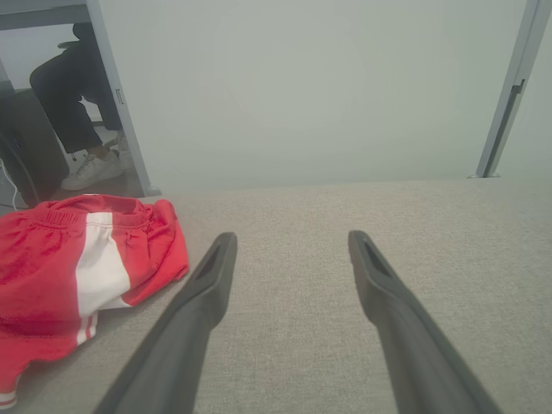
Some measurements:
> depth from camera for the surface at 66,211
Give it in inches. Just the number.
11
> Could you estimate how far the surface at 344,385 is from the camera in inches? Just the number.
8
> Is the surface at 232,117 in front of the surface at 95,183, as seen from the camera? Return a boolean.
true
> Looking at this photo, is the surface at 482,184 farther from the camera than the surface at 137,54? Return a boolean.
false
